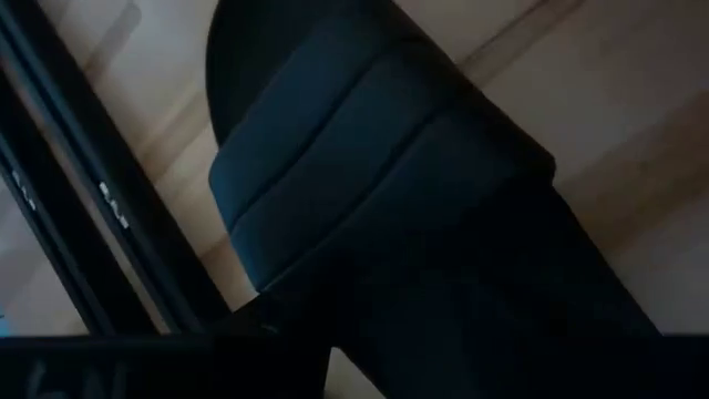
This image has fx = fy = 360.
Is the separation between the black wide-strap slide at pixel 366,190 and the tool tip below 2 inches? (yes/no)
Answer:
Yes.
